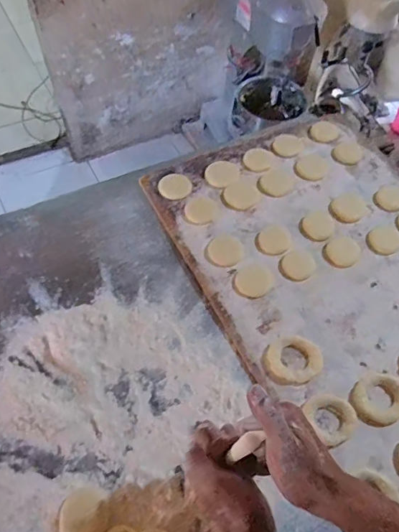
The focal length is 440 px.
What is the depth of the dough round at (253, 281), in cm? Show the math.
Endpoints: (232, 281), (273, 281)
Actual size: about 5.8 cm
Apparent size = 273 - 232 = 41 px
Distance from the camera = focal length * actual size / apparent size = 440 * 5.8 / 41 = 62.2 cm
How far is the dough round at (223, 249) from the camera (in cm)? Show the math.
Endpoints: (204, 251), (243, 251)
Actual size: about 5.8 cm
Apparent size = 243 - 204 = 39 px
Distance from the camera = focal length * actual size / apparent size = 440 * 5.8 / 39 = 65.4 cm
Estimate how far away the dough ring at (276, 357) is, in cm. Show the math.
Endpoints: (261, 360), (323, 360)
Actual size: about 7.9 cm
Apparent size = 323 - 261 = 62 px
Distance from the camera = focal length * actual size / apparent size = 440 * 7.9 / 62 = 56.1 cm
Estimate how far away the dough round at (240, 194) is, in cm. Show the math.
Endpoints: (221, 195), (260, 195)
Actual size: about 6.2 cm
Apparent size = 260 - 221 = 39 px
Distance from the camera = focal length * actual size / apparent size = 440 * 6.2 / 39 = 69.9 cm
